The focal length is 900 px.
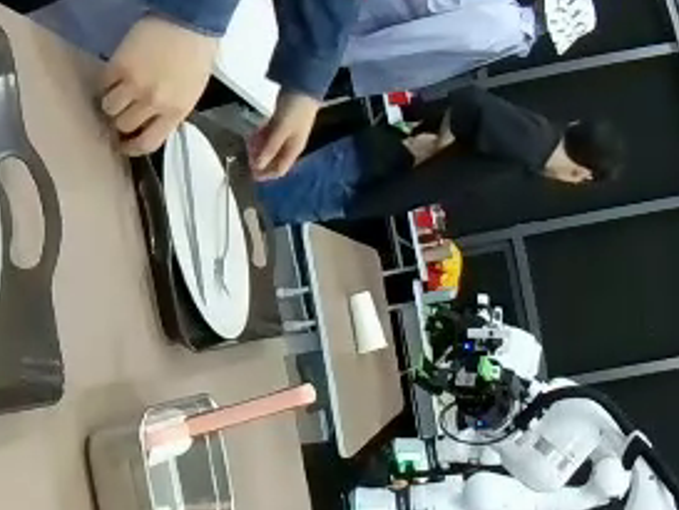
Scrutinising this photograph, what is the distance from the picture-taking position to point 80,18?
2.94m

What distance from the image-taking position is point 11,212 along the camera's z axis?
0.64 meters

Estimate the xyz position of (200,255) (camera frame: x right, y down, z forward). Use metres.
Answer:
(-0.158, -0.001, 1.026)

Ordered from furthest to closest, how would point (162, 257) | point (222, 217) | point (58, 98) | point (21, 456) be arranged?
point (222, 217) > point (162, 257) > point (58, 98) > point (21, 456)

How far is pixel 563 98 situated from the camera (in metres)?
3.97

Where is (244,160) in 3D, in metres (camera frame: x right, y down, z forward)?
(-0.135, -0.139, 1.311)

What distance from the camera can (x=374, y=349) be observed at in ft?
9.03

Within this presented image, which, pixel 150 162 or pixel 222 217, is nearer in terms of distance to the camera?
pixel 150 162

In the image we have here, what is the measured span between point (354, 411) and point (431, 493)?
297 millimetres

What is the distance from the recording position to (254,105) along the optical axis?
1.54m

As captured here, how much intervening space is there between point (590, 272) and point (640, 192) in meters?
0.42

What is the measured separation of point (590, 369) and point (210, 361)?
318.8cm

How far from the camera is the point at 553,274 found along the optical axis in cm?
395.8

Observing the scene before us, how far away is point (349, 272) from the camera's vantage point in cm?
256.7

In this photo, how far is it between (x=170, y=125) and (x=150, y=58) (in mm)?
77

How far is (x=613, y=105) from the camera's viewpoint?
12.851 feet

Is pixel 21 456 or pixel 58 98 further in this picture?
pixel 58 98

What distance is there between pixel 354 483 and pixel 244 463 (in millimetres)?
1174

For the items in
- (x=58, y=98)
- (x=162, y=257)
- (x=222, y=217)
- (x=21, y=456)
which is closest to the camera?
(x=21, y=456)

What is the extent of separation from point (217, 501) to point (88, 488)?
0.18m

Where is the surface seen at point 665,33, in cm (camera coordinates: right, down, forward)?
(148.5, -100.5, 384.3)

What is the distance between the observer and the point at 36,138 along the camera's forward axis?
0.71 meters
